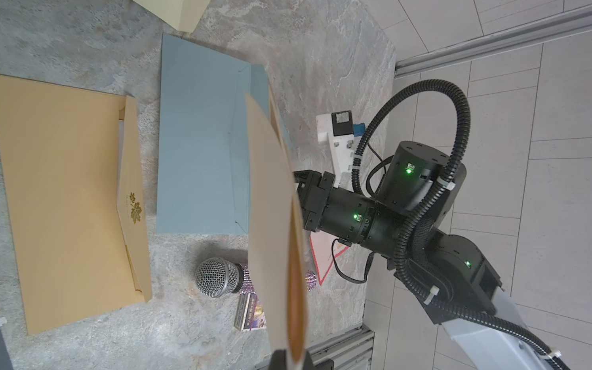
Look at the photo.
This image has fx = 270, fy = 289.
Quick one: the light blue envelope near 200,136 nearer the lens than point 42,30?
No.
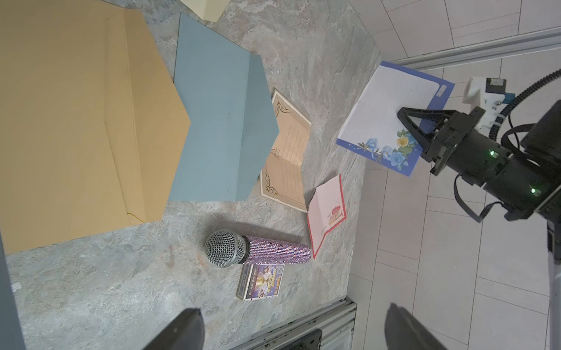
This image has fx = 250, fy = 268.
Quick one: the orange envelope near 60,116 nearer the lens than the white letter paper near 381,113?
Yes.
